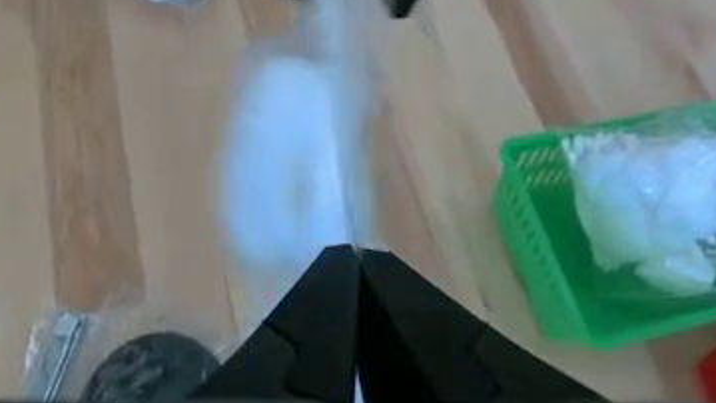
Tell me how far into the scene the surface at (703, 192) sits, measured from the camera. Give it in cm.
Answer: ~33.0 centimetres
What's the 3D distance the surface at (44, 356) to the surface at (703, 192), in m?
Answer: ~0.333 metres
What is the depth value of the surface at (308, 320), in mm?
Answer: ~77 millimetres
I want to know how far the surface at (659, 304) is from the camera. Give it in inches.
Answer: ~14.9 inches
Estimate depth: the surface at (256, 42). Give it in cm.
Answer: ~42.2 centimetres
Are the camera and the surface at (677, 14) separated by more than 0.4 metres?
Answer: Yes
